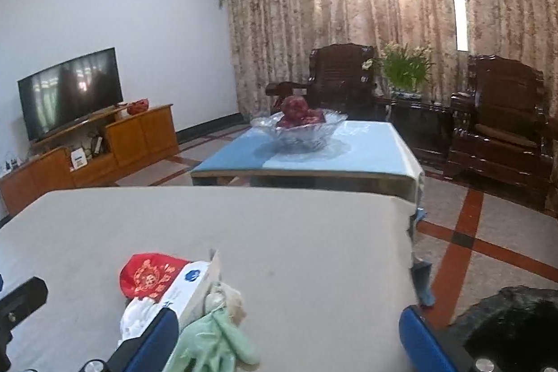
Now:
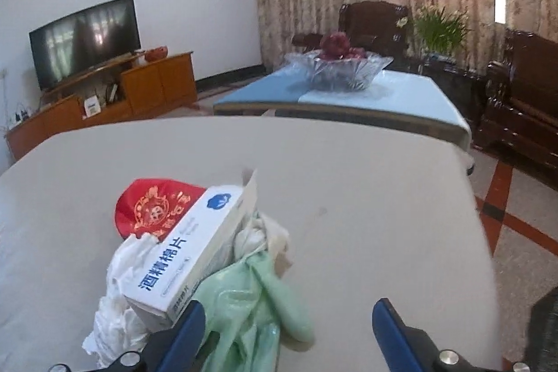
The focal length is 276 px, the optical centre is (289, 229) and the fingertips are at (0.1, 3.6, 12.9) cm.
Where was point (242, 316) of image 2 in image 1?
[209, 348]
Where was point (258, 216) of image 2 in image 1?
[219, 284]
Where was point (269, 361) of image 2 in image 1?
out of view
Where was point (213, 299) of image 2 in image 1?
[191, 339]
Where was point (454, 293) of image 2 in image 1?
[368, 329]
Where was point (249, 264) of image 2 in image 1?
[213, 316]
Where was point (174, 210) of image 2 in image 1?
[163, 278]
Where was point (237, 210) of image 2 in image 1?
[205, 281]
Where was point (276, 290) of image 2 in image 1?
[231, 332]
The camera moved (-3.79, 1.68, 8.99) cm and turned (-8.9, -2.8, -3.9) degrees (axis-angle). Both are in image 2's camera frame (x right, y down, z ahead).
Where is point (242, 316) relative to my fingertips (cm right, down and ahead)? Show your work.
In image 1: (209, 348)
Lens distortion: too large to triangulate
Estimated depth: about 13.8 cm
Right of the camera: about -2.5 cm
Down from the camera: about 4.6 cm
Offset = (right, down, depth) - fingertips = (-2.5, 4.6, 13.8) - (0.1, 3.6, 12.9) = (-2.6, 1.0, 0.9) cm
Would closing now pinch that exact spot? maybe
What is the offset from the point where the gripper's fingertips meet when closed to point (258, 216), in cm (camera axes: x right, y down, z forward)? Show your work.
In image 1: (219, 284)
Lens distortion: too large to triangulate
Estimated depth: about 19.1 cm
Right of the camera = (x - centre x) * depth / focal length = (258 - 289) * 19.1 / 276 = -2.1 cm
Down from the camera = (y - centre y) * depth / focal length = (216 - 229) * 19.1 / 276 = -0.9 cm
Offset = (right, down, depth) - fingertips = (-2.1, -0.9, 19.1) - (0.1, 3.6, 12.9) = (-2.2, -4.5, 6.2) cm
Would closing now pinch that exact spot? no
